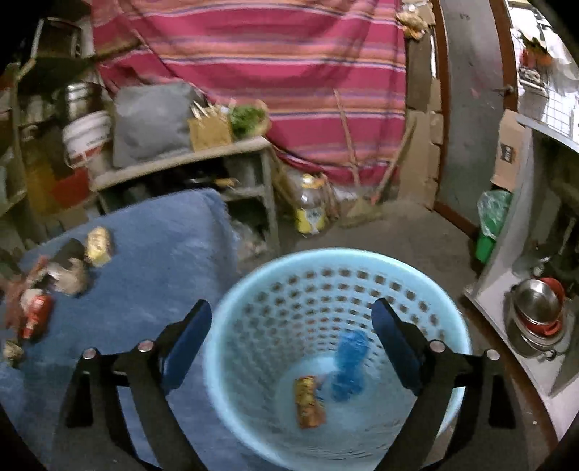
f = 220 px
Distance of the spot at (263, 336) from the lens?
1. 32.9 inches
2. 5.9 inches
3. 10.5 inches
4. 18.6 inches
3
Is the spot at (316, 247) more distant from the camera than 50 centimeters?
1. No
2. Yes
2
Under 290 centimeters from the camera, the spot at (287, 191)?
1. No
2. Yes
2
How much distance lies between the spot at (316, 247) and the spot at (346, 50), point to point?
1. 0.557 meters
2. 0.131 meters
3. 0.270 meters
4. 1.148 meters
4
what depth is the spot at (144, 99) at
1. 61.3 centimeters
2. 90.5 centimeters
1
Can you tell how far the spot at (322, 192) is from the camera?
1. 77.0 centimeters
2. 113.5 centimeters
2
